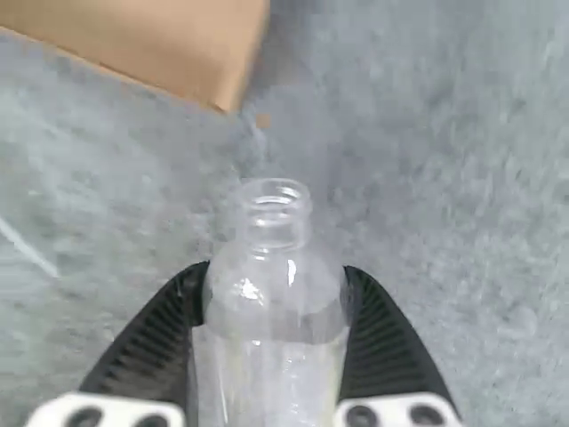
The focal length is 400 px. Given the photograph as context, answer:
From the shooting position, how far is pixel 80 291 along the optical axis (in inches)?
7.98

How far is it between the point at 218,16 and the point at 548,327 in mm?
277

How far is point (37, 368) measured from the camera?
20.7 cm

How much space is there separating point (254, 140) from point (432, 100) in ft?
0.32

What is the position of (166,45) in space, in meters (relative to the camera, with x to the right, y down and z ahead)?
(-0.059, -0.079, 0.189)

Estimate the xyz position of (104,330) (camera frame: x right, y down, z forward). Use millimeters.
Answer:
(-98, 60, 209)

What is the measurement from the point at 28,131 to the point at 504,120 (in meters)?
0.24

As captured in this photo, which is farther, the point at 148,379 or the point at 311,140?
the point at 311,140

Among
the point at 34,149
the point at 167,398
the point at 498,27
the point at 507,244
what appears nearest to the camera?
the point at 167,398

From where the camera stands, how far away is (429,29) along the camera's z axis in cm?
20.5

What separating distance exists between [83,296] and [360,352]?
0.16 meters

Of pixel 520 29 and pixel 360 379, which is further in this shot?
pixel 520 29

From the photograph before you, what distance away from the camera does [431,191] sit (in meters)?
0.23

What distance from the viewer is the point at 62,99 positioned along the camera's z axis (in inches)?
7.15

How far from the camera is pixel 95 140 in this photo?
18.8 cm

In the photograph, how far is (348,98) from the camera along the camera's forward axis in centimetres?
20.5

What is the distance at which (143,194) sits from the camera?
198mm

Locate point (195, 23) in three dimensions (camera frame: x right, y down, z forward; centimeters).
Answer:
(-4.6, -8.9, 18.8)

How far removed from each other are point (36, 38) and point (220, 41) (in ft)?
0.27

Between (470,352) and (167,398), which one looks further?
(470,352)

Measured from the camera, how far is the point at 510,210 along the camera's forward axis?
0.24 meters

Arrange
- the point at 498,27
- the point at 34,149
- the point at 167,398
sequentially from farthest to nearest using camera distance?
1. the point at 498,27
2. the point at 34,149
3. the point at 167,398

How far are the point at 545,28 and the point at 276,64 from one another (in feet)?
0.49
